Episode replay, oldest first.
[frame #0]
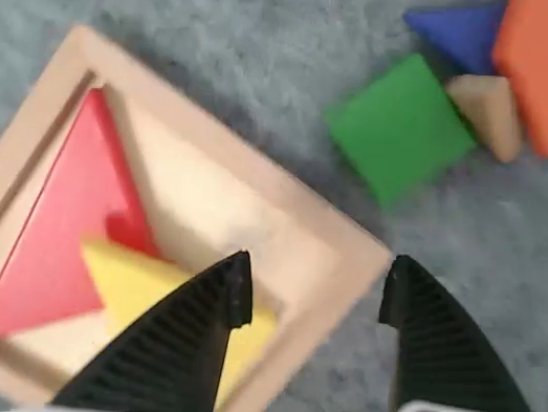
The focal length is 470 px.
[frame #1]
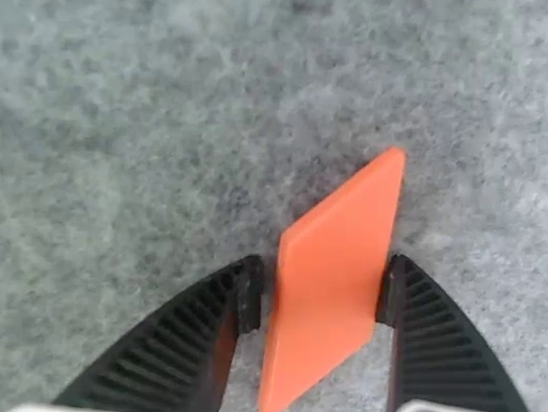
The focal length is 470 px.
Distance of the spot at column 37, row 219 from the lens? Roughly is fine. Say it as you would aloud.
eleven centimetres
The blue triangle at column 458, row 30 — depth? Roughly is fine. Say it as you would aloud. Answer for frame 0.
fourteen centimetres
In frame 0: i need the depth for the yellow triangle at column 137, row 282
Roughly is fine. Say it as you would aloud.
fifteen centimetres
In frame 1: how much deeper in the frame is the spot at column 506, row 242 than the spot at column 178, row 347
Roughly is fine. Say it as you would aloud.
three centimetres
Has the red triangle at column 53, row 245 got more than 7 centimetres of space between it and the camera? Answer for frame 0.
yes
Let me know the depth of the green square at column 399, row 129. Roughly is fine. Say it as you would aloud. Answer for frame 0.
fifteen centimetres
